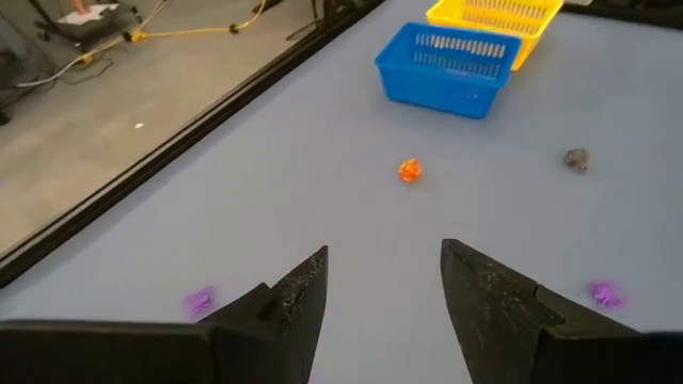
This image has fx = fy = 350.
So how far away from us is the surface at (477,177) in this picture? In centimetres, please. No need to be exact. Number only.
36
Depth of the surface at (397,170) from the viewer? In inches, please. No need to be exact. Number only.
15
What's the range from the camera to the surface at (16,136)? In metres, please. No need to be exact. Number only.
1.98
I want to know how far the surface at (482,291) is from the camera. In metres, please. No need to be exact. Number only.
0.08
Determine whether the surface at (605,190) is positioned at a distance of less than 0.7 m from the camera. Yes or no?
yes
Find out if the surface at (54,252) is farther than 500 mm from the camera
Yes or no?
no
